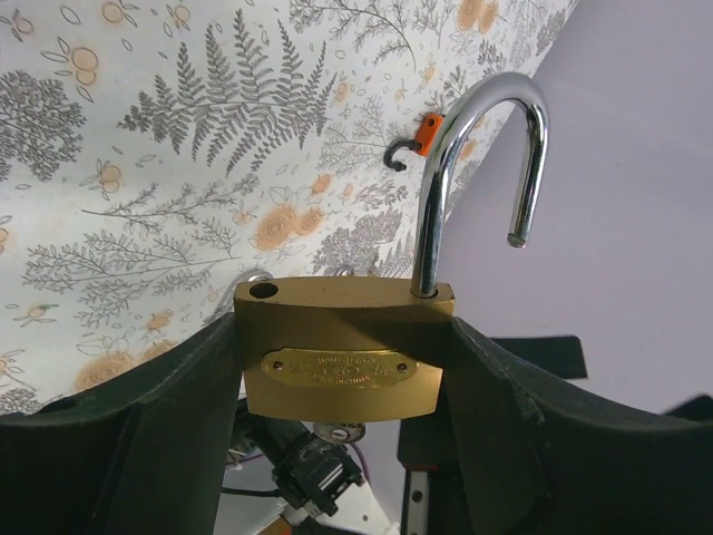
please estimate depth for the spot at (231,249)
34.5 centimetres
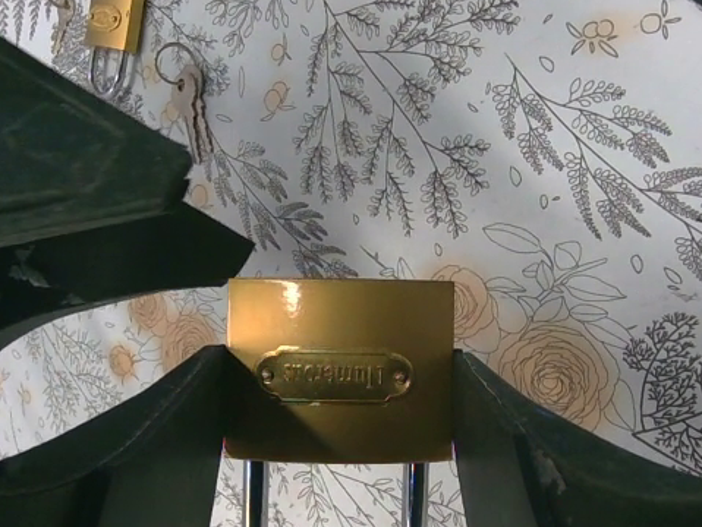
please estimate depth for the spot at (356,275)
22.8 centimetres
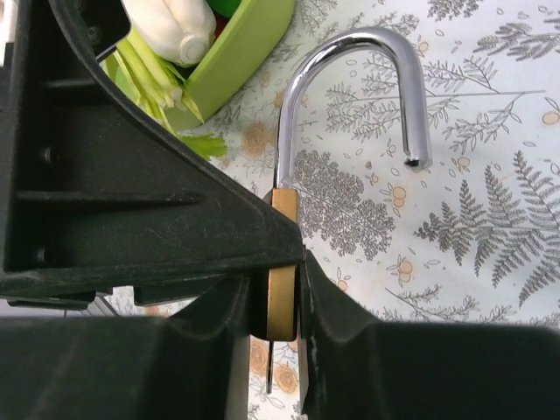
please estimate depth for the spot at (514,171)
23.0 centimetres
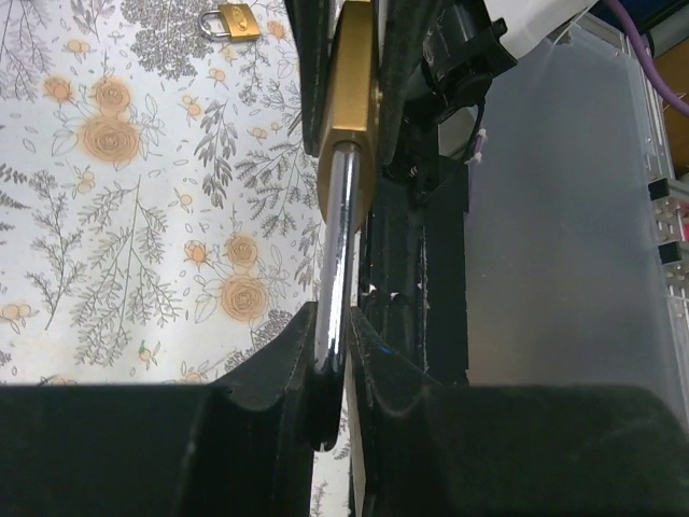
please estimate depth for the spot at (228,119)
39.7 centimetres
